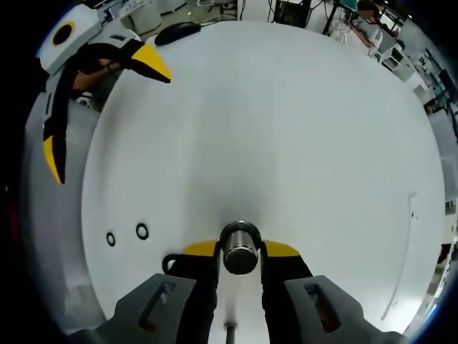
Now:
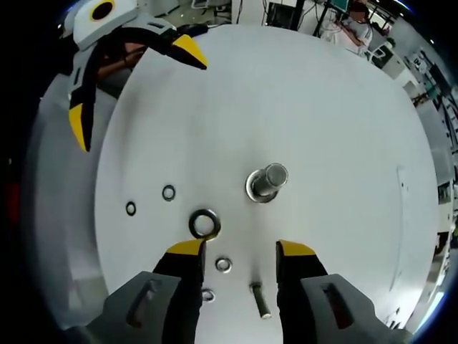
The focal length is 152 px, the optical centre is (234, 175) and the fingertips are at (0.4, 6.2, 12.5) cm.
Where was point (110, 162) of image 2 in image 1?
[92, 185]
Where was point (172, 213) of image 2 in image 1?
[148, 251]
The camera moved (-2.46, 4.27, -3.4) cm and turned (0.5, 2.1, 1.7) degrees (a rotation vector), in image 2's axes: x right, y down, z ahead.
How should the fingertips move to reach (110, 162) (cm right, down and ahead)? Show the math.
Same point in image 1: (92, 185)
Lens distortion: too large to triangulate
Depth by eye ≈ 17.5 cm
Right of the camera ≈ -18.9 cm
Down from the camera ≈ -2.0 cm
From the fingertips = (right, down, depth) - fingertips = (-18.9, -2.0, 17.5) - (0.4, 6.2, 12.5) = (-19.3, -8.2, 5.0) cm
Between the fingers? no
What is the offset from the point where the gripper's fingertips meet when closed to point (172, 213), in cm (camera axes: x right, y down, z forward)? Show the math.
Same point in image 1: (148, 251)
Lens distortion: too large to triangulate
Depth by eye ≈ 16.1 cm
Right of the camera ≈ -7.2 cm
Down from the camera ≈ 4.5 cm
From the fingertips = (right, down, depth) - fingertips = (-7.2, 4.5, 16.1) - (0.4, 6.2, 12.5) = (-7.6, -1.7, 3.6) cm
Between the fingers? no
